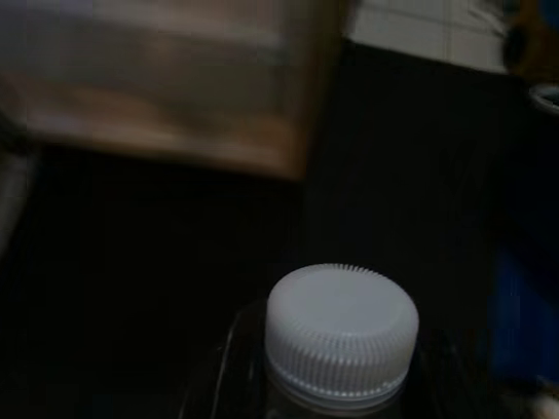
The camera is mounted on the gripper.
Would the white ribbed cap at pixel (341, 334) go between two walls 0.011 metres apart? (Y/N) N.
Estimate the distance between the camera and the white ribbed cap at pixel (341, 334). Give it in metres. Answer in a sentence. Along the camera's viewing axis, the white ribbed cap at pixel (341, 334) is 0.067 metres out.
